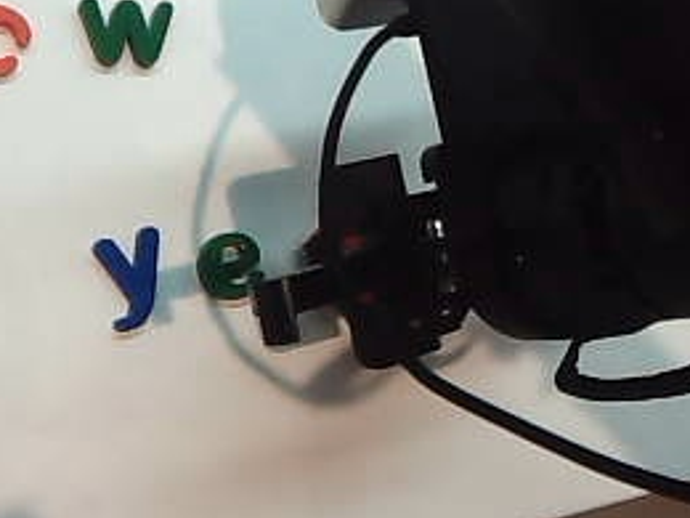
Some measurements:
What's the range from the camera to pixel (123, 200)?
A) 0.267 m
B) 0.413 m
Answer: B
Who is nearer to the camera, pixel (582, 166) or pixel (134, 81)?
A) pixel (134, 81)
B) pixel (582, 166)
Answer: B
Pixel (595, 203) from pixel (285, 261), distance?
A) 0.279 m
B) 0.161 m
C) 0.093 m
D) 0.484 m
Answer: B
